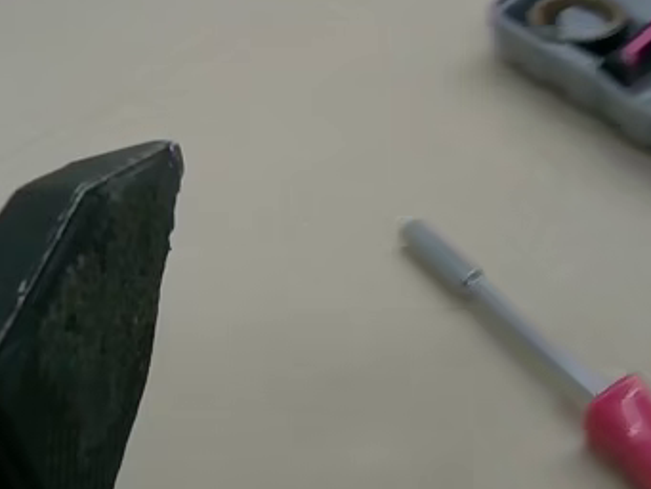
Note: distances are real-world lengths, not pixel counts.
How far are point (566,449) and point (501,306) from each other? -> 52 millimeters
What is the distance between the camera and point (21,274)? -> 65 millimeters
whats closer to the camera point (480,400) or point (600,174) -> point (480,400)
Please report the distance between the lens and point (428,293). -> 244 millimeters
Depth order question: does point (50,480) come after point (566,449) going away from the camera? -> no
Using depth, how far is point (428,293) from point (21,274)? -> 190 millimeters
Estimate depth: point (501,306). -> 234 millimeters
